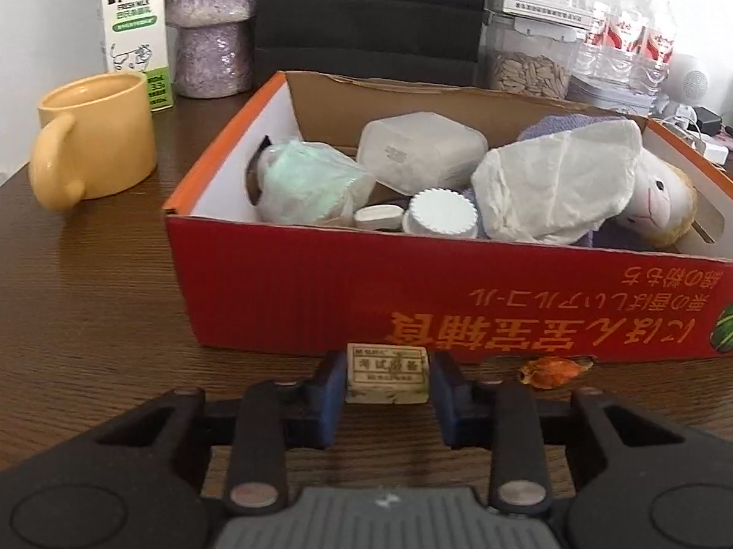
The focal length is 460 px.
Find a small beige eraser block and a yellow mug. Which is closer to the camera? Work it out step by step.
Small beige eraser block: pixel (383, 375), depth ≈ 14.0 cm
Yellow mug: pixel (94, 148), depth ≈ 27.3 cm
Depths: 14.0 < 27.3
Answer: small beige eraser block
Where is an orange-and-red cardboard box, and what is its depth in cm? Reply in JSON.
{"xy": [261, 286], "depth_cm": 17.0}
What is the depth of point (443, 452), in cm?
16.4
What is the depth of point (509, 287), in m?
0.171
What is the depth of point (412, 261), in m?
0.163
